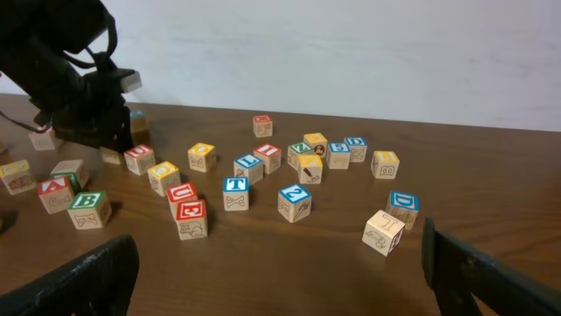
**In a pixel editor, which arrow, right or left, would you hold to drag a marker placed on the block at (384, 226) over to the red-faced cube at (267, 153)?
(A) right
(B) left**
B

**After the wrist spins the camera 180 degrees about its viewing axis, where does the block at (384, 226) appear, left or right?
(A) right
(B) left**
B

